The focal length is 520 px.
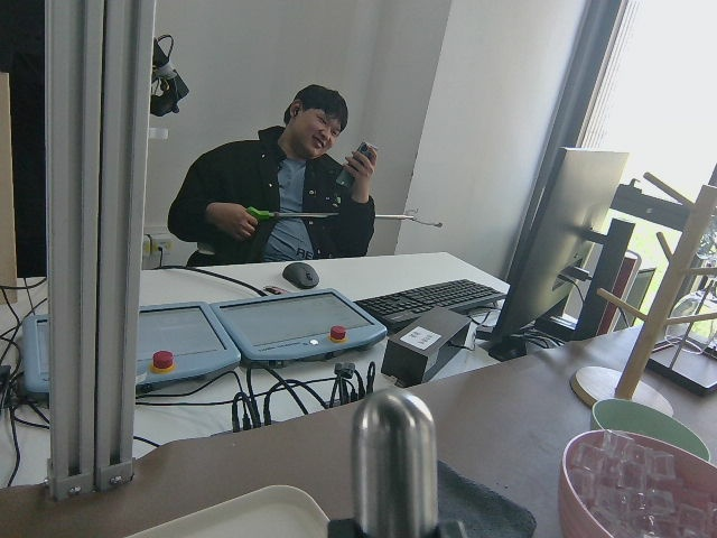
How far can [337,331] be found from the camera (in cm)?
94.9

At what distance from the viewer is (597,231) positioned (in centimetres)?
108.9

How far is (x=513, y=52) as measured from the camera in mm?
2357

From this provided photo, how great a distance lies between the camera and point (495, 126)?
2481 millimetres

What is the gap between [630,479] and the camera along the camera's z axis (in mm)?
508

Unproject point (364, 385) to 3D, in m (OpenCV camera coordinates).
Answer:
(0.009, 0.192, 0.885)

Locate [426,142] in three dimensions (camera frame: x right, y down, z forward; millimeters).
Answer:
(291, -561, 2265)

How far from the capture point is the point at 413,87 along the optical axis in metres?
2.22

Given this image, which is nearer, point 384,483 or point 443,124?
point 384,483

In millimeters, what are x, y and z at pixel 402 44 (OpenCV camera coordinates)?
(186, -976, 2234)

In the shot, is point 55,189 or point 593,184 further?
point 593,184

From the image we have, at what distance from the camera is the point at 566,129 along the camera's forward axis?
2723mm

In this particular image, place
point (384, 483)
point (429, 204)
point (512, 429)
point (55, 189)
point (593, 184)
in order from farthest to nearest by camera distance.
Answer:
1. point (429, 204)
2. point (593, 184)
3. point (512, 429)
4. point (55, 189)
5. point (384, 483)

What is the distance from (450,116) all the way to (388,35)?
0.45 meters

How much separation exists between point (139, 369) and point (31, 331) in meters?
0.20

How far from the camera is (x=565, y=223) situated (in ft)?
2.91

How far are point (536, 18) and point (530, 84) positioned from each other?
29.1 centimetres

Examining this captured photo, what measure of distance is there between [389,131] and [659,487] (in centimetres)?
202.8

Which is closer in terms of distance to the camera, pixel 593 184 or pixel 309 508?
pixel 309 508

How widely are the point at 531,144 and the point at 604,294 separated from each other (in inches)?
83.75

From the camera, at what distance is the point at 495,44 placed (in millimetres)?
2274

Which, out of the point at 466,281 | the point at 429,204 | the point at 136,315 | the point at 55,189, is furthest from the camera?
the point at 429,204

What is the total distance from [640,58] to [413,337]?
7.556ft
